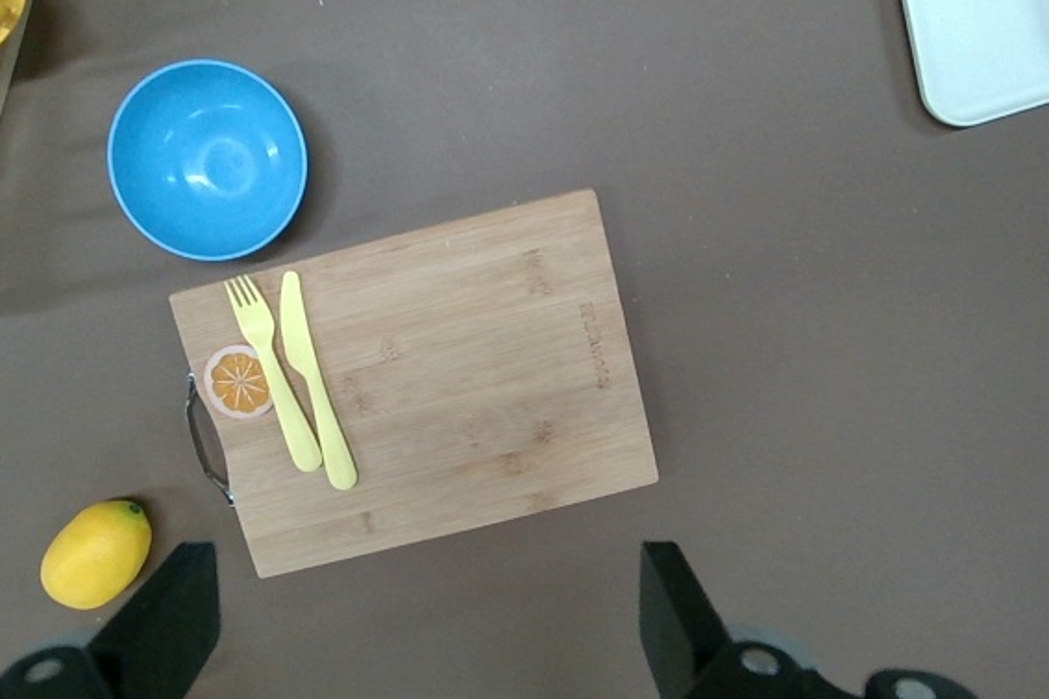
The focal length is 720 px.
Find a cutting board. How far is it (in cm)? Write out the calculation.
Position in the image: (472, 339)
Opposite edges: (219, 434), (625, 336)
Apparent size = sqrt((625 - 219)**2 + (434 - 336)**2) = 418 px
True size ~ 32.0 cm
Depth = focal length * true size / apparent size = 720 * 32.0 / 418 = 55.1 cm
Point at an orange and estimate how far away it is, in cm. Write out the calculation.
Position in the image: (237, 389)
Opposite edges: (222, 348), (245, 416)
Apparent size = sqrt((245 - 222)**2 + (416 - 348)**2) = 72 px
True size ~ 5.5 cm
Depth = focal length * true size / apparent size = 720 * 5.5 / 72 = 55.0 cm
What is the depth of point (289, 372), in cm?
54.0
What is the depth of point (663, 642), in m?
0.130
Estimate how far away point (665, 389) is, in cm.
56.6
